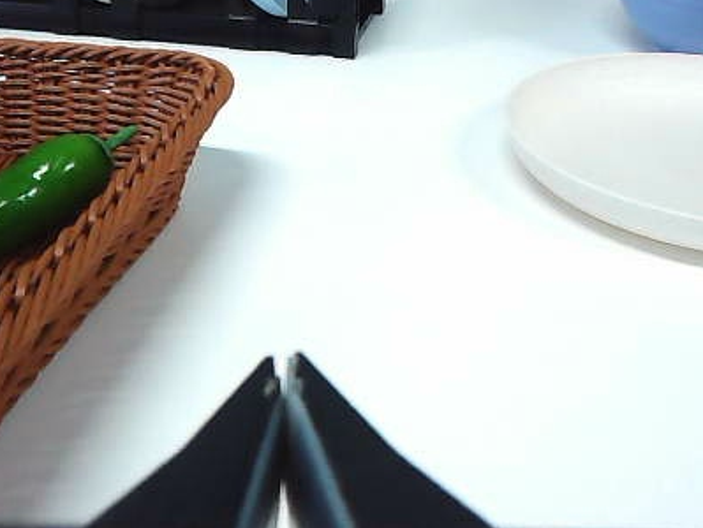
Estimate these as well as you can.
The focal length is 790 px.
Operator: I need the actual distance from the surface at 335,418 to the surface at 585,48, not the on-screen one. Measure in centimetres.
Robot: The segment joining the surface at 335,418 and the surface at 585,48 has a length of 52.6 centimetres.
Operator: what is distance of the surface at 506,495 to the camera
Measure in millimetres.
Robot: The surface at 506,495 has a depth from the camera of 251 millimetres.
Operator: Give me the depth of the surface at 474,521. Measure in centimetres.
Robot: The distance between the lens and the surface at 474,521 is 8.5 centimetres.
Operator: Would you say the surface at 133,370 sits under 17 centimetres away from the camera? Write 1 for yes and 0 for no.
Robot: 0
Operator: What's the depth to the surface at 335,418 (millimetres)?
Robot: The surface at 335,418 lies at roughly 106 millimetres from the camera.
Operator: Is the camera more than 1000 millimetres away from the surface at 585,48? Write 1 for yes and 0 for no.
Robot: 0
